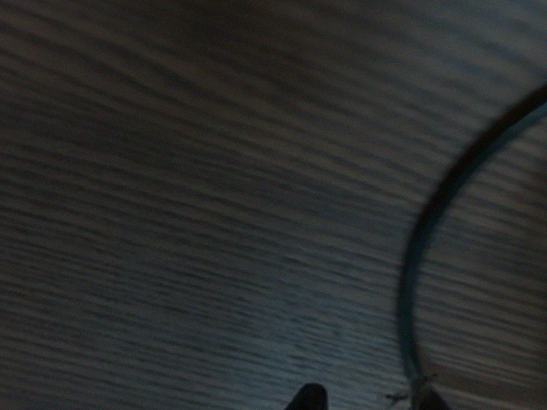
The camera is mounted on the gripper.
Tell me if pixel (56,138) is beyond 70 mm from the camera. Yes
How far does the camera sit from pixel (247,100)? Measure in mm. Somewhere near 136 mm.
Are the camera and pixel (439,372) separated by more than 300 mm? No
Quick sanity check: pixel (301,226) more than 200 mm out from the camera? No
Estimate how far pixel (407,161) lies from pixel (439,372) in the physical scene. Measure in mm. Approximately 68 mm.
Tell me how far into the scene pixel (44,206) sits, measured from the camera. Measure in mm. 151 mm from the camera.
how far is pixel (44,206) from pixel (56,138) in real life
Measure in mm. About 19 mm, straight-line.
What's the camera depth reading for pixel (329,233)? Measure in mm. Its depth is about 146 mm.
